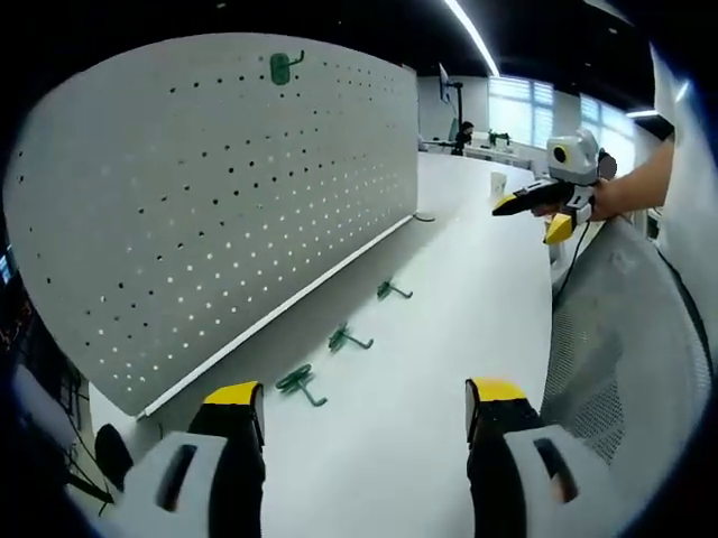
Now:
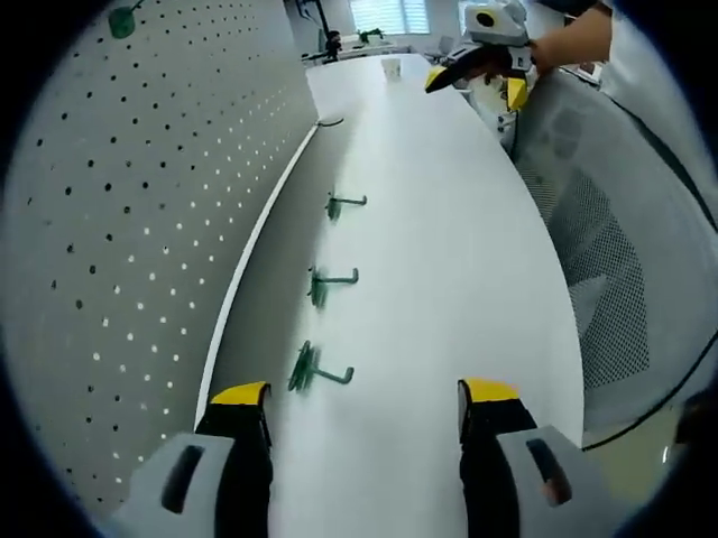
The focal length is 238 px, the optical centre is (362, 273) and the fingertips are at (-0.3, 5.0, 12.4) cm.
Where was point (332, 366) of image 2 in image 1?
[316, 391]
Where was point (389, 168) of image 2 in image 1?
[444, 277]
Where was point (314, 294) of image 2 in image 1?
[334, 341]
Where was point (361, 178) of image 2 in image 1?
[419, 276]
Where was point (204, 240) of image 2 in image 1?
[266, 273]
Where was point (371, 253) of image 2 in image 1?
[393, 335]
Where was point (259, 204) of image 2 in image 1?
[325, 267]
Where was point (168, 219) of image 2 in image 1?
[248, 243]
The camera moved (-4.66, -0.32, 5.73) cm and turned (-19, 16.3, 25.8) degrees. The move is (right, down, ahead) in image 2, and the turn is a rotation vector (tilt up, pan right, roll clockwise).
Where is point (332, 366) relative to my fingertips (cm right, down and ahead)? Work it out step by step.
Same point in image 1: (316, 391)
Lens distortion: too large to triangulate
Estimated depth ≈ 18.1 cm
Right of the camera ≈ -2.4 cm
Down from the camera ≈ 7.5 cm
From the fingertips = (right, down, depth) − fingertips = (-2.4, 7.5, 18.1) − (-0.3, 5.0, 12.4) = (-2.1, 2.5, 5.7) cm
Between the fingers? no
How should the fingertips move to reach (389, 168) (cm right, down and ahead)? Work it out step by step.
Same point in image 1: (444, 277)
Lens distortion: small
With the camera's turn undone = (444, 277) rotated by (19, -16.3, -25.8) degrees = (354, 177)
Shift in x = 354 − 389 = -35 px
Pixels from centre = 354 − 362 = -8 px
Depth = (focal length × move right − pixels from centre × move ahead) ÷ shift = (238 × (-4.66) − (-8) × 5.73) ÷ (-35) = (-1109.08 − (-45.84)) ÷ (-35) = -1063.24 ÷ (-35) = 30.4 cm
Right of the camera ≈ 3.8 cm
Down from the camera ≈ -14.4 cm
From the fingertips = (right, down, depth) − fingertips = (3.8, -14.4, 30.4) − (-0.3, 5.0, 12.4) = (4.1, -19.4, 18.0) cm
Between the fingers? no
